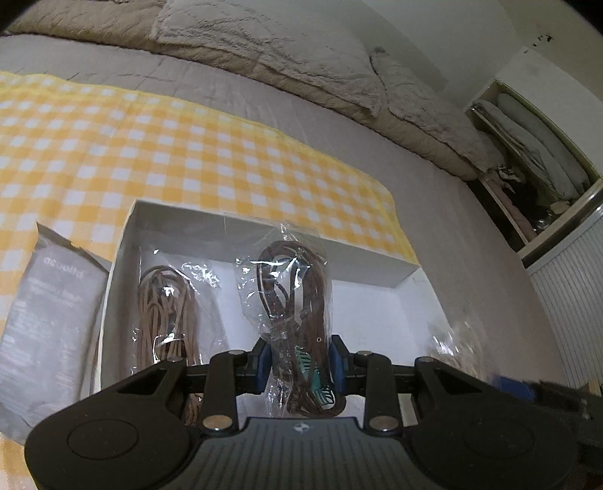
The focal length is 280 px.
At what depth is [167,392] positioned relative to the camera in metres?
0.07

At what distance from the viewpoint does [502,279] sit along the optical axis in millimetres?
676

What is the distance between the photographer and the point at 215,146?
1.059 feet

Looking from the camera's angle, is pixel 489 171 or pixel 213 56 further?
pixel 489 171

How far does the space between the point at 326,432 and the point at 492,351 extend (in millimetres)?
514

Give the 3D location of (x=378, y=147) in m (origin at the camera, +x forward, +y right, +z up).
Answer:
(0.716, 0.219, 0.363)

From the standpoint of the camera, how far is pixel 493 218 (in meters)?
1.09

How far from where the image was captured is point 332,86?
2.140 feet

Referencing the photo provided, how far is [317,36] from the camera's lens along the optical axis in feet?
1.97

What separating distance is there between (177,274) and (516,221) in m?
1.40

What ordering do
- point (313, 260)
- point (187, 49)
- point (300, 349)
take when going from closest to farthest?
point (300, 349) < point (313, 260) < point (187, 49)

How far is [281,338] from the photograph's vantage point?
0.454 ft

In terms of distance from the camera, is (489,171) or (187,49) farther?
(489,171)

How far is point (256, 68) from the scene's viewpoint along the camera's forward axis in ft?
1.81

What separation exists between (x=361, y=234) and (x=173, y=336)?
0.993 feet

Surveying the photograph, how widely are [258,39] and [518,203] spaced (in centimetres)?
134.3

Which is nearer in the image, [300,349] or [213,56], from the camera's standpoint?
[300,349]

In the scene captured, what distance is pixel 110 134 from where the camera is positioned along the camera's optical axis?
240mm

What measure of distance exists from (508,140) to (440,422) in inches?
58.91

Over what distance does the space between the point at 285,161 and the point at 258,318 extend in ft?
1.01

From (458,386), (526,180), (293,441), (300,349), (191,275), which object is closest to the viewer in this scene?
(293,441)

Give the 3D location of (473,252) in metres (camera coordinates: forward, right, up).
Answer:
(0.648, 0.459, 0.062)

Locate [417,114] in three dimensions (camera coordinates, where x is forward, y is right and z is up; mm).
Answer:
(815, 412, 572)
